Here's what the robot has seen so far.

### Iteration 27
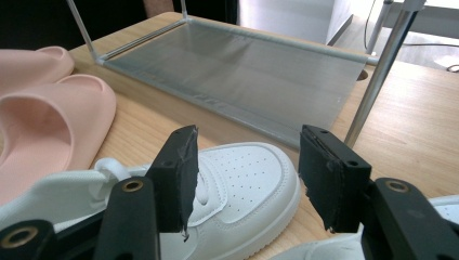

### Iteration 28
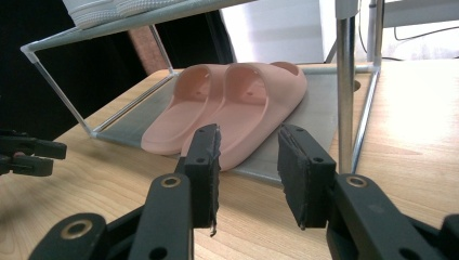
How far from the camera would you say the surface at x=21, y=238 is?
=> 12 inches
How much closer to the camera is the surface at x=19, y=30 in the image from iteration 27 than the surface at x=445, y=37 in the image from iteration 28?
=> 24 inches
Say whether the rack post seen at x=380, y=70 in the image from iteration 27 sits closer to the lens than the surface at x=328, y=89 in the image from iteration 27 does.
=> Yes
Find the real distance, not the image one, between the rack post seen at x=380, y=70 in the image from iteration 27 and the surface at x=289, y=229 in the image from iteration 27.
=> 6 inches
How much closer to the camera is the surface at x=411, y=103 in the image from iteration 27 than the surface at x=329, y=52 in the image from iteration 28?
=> 56 inches
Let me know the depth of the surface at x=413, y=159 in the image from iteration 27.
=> 10 inches
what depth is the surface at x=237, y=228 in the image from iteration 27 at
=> 7 inches
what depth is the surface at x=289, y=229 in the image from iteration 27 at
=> 9 inches
